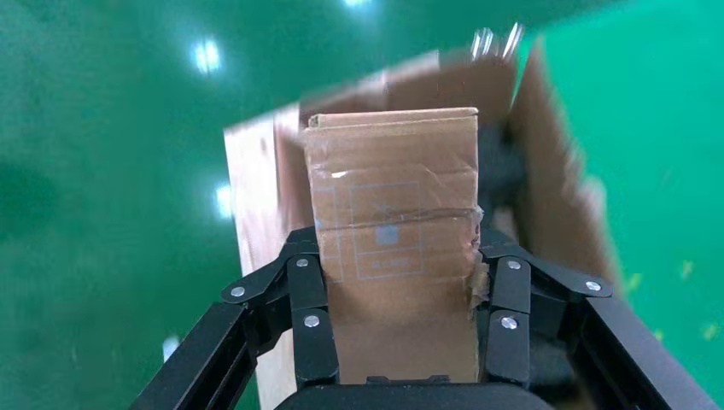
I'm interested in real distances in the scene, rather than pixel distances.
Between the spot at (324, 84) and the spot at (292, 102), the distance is 53 mm.
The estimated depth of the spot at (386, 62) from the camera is 522 mm.
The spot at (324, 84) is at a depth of 536 mm.
